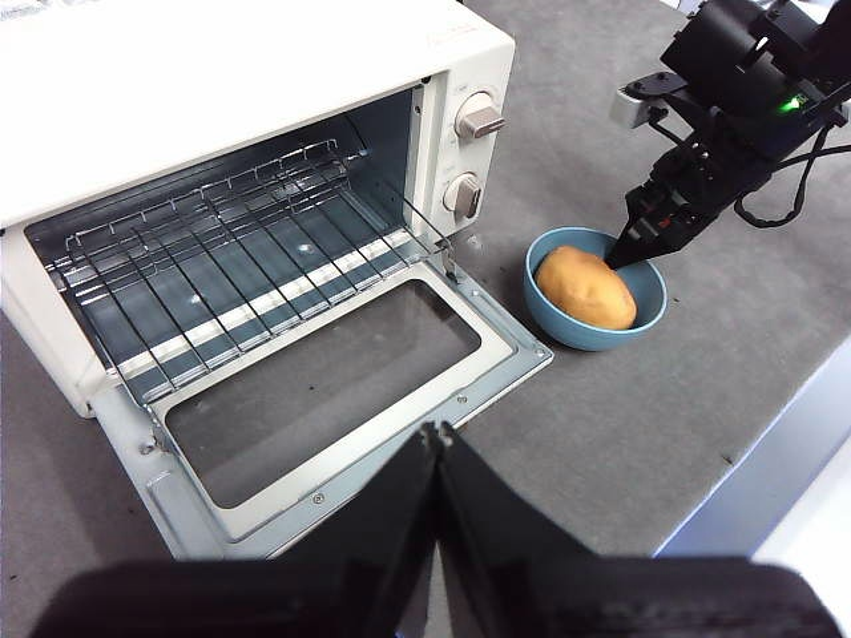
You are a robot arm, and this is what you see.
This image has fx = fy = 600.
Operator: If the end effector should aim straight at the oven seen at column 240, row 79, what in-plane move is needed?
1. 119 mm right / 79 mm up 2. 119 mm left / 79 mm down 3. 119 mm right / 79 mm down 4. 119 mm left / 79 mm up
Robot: 4.
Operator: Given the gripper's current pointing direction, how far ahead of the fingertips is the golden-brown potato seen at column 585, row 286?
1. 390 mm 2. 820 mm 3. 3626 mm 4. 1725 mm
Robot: 1.
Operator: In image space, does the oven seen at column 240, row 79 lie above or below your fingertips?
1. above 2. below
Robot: 1.
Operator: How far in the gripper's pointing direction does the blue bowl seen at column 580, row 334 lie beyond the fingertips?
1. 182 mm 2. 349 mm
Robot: 2.
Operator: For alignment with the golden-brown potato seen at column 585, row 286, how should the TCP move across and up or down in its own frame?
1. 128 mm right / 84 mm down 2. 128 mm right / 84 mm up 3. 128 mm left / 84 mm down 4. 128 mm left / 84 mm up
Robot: 1.
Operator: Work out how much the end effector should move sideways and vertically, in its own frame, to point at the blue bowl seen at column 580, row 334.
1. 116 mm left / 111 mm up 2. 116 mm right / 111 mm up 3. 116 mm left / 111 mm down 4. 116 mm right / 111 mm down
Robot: 4.
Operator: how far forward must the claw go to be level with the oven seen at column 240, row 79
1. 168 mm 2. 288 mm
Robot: 2.
